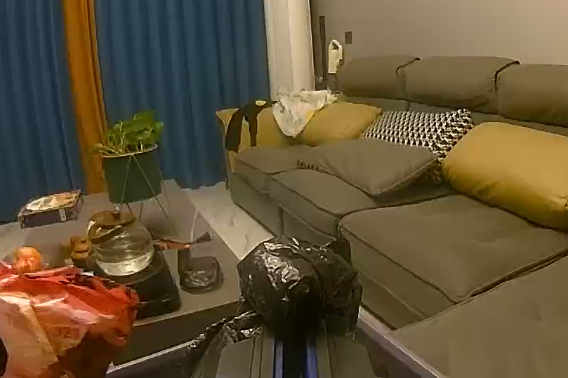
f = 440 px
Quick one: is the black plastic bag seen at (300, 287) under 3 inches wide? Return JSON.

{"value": true}

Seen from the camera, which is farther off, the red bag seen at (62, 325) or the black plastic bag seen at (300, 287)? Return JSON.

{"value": "red bag"}

